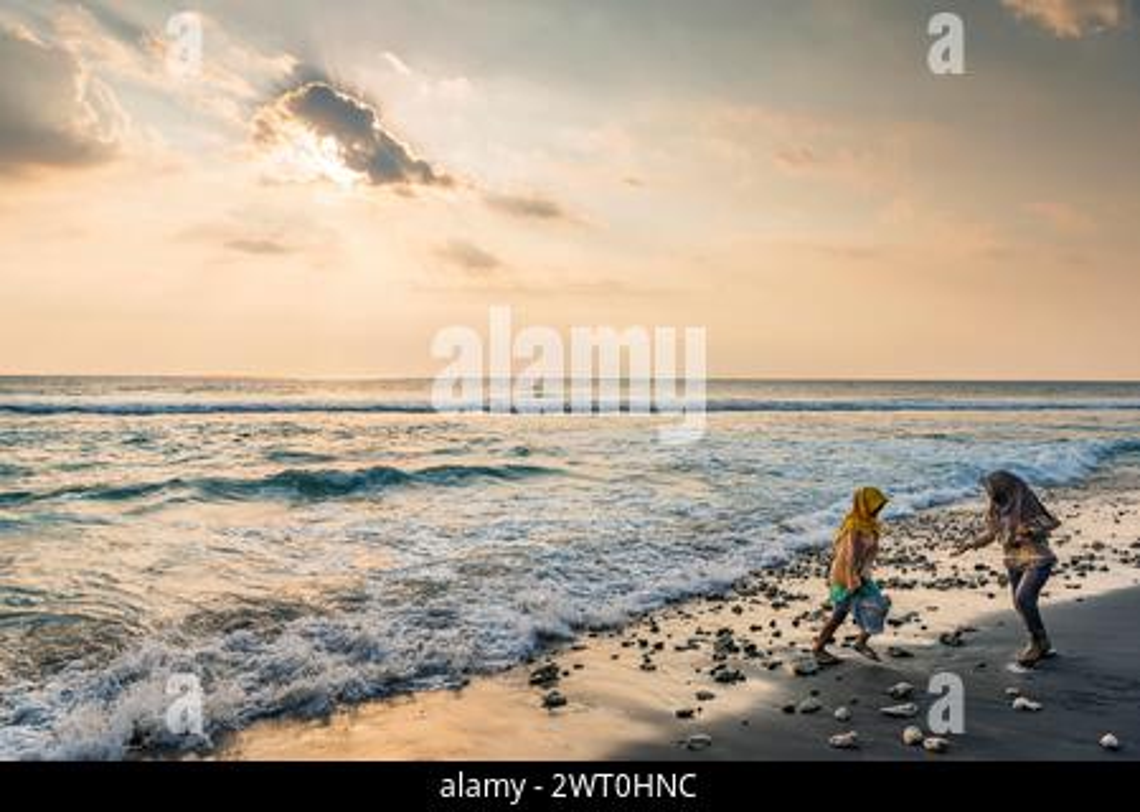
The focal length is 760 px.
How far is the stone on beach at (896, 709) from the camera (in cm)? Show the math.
Edge pixels: (880, 713), (919, 707)
True size ≈ 38.0 cm
Size in the image = √((919 - 880)² + (713 - 707)²) = 39 px
Depth = focal length × true size / size in the image = 760 × 38.0 / 39 = 740.5 cm
